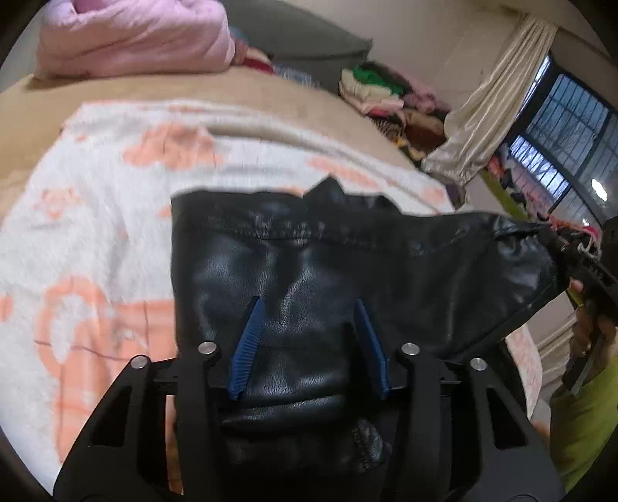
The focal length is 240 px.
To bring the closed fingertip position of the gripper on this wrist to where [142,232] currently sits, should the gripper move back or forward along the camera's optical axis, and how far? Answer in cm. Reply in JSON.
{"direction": "forward", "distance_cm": 3.6}

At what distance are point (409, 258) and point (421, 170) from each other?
1.74m

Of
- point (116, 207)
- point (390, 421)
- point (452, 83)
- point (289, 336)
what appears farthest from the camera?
point (452, 83)

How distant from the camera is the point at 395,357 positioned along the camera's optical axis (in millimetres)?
72

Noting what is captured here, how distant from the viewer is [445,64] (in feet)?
5.50

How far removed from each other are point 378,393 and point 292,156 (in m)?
0.39

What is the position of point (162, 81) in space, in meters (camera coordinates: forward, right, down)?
(0.454, -0.412, -0.464)

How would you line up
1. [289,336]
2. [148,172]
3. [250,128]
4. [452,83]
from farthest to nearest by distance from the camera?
[452,83], [250,128], [148,172], [289,336]

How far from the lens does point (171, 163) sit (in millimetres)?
235

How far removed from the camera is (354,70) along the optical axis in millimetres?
1466

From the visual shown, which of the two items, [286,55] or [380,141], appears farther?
[286,55]

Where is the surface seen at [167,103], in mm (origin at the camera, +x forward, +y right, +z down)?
(322, -261, -263)

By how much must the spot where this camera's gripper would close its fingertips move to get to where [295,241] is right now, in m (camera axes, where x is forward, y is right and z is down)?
(0.019, -0.008, -0.037)

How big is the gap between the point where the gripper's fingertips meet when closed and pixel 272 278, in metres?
0.03

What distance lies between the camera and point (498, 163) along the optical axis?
1541 millimetres

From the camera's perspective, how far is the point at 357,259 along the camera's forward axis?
0.16m

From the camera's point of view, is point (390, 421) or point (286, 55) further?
point (286, 55)

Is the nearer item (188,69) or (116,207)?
(116,207)

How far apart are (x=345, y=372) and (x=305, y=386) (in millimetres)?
21

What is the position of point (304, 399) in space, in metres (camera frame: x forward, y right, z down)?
(0.093, -0.002, 0.070)

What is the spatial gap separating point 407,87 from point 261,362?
192.4cm

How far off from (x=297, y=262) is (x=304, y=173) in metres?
0.26

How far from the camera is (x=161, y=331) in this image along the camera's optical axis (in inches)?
5.03

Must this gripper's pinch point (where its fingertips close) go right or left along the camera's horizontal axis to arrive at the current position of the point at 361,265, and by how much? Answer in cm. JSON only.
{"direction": "right", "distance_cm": 3.5}

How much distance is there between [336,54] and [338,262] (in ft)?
6.51

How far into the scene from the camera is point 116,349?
0.10 metres

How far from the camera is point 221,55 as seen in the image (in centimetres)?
66.8
